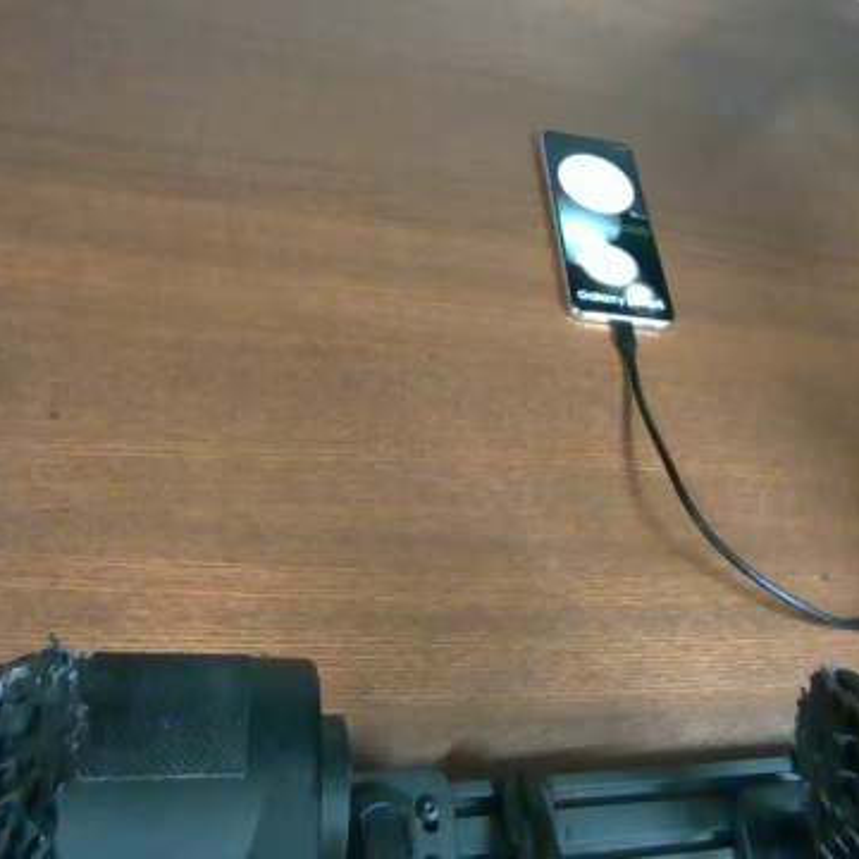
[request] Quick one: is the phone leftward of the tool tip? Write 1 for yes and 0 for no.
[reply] 0
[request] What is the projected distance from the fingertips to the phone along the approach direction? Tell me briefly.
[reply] 424 mm in the pointing direction.
